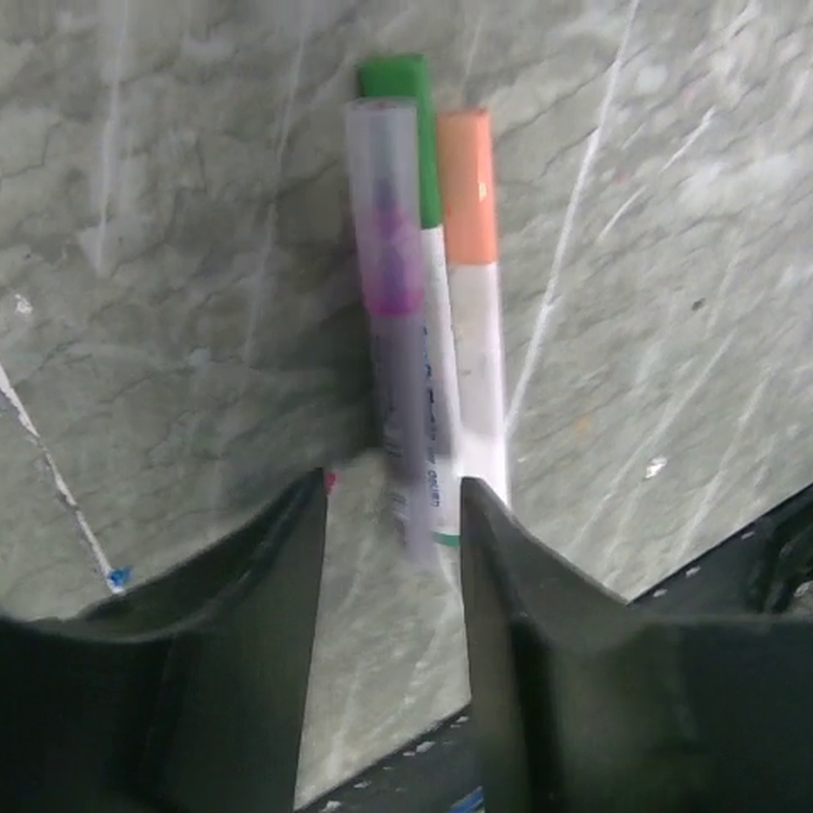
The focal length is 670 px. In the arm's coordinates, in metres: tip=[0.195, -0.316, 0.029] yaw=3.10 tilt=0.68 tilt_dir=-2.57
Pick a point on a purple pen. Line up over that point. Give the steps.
Purple pen: at (383, 168)
Going straight down, the gripper lands at: (355, 450)
Error right in the picture: about 0.001 m
Error up in the picture: about 0.068 m
Picture right, in the arm's axes = (cos(yaw), sin(yaw)) = (cos(3.10), sin(3.10)) = (-0.999, 0.042)
Picture up, in the arm's axes = (-sin(yaw), cos(yaw)) = (-0.042, -0.999)
Move = error right * picture right + error up * picture up = 0.001 * (-0.999, 0.042) + 0.068 * (-0.042, -0.999) = (-0.004, -0.068) m
Target = tip + move = (0.195, -0.316) + (-0.004, -0.068) = (0.191, -0.384) m
Distance to move = sqrt((-0.004)^2 + (-0.068)^2) = 0.068 m
Lined up before the move (within 0.02 m)? 0.068 >= 0.02, so no
